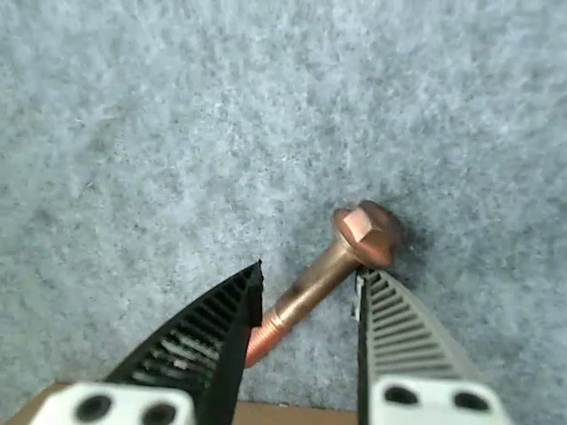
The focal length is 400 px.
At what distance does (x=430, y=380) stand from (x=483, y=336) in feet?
0.172

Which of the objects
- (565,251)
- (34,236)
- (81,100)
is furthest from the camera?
(34,236)

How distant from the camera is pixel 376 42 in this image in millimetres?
100

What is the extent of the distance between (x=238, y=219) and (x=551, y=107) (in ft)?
0.290

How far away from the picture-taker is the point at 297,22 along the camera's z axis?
0.340ft

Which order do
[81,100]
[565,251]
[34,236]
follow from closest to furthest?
[565,251] < [81,100] < [34,236]

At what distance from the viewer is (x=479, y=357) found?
0.398 feet

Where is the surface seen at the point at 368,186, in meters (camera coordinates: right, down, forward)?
(0.024, -0.007, 0.113)

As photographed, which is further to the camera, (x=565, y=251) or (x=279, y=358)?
(x=279, y=358)

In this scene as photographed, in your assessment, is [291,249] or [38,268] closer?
[291,249]

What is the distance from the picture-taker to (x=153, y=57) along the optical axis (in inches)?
4.65

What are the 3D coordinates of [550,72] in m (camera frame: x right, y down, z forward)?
(0.061, -0.032, 0.092)

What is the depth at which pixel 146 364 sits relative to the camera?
0.087 meters

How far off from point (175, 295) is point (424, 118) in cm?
10.2

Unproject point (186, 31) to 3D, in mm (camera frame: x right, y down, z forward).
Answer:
(-27, -51, 113)

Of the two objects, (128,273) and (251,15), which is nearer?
(251,15)

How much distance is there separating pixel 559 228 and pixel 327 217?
6.0 centimetres

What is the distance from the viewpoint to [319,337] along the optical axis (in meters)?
0.135

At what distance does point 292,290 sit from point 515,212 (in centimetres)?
6.5

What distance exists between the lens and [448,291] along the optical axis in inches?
4.60

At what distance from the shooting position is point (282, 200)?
12.1 cm

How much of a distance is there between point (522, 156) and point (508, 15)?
0.033 metres

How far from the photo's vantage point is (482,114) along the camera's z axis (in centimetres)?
9.9
